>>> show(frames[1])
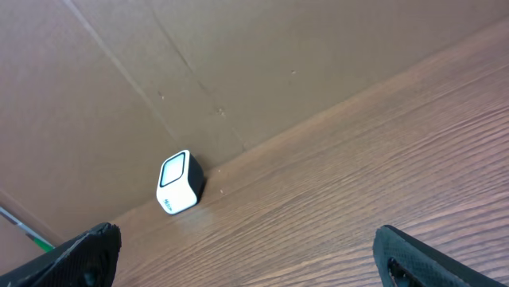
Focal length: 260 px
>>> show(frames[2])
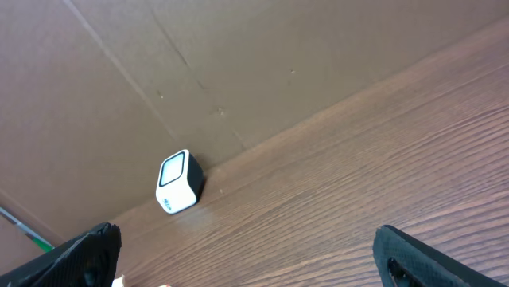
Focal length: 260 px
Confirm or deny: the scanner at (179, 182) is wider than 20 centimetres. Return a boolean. False
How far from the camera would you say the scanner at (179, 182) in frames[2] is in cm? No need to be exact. About 56 centimetres.
